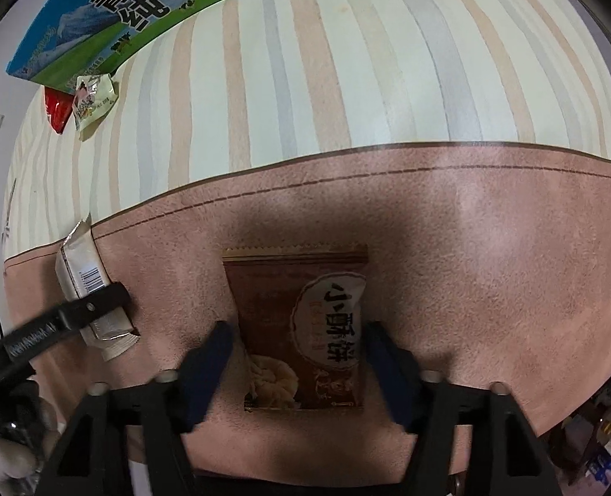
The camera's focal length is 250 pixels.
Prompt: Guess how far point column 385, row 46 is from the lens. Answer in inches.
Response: 4.6 inches

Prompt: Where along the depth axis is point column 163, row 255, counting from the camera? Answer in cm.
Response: 15.5 centimetres

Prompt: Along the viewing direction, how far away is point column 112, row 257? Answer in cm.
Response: 16.8 centimetres

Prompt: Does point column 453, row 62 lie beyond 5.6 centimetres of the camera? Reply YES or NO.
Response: YES

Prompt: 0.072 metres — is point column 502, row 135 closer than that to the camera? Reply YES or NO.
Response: NO

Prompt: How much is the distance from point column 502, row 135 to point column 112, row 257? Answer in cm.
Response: 28.8 centimetres

